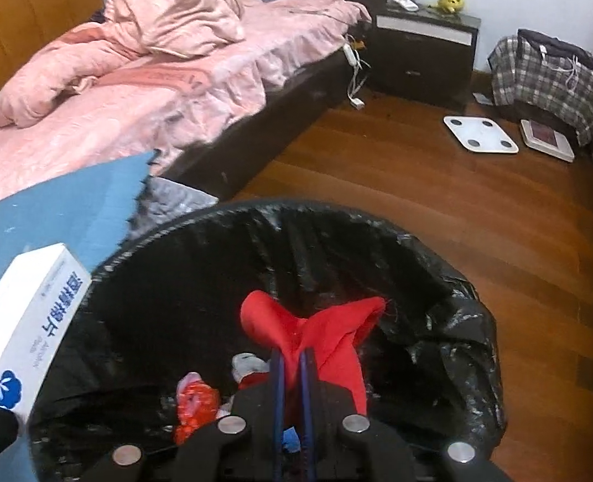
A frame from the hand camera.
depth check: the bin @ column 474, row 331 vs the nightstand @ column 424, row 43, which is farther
nightstand
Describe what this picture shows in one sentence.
A gripper holds a piece of red cloth over a bin lined with a black bag, in a bedroom with a pink-covered bed and a wooden floor.
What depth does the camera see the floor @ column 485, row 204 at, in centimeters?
104.7
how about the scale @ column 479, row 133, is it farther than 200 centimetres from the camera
no
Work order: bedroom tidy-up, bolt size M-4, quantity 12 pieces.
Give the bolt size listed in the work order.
Size M-4
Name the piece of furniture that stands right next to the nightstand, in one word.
Bed
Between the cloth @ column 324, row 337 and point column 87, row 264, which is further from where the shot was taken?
point column 87, row 264
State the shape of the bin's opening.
The bin's opening is round.
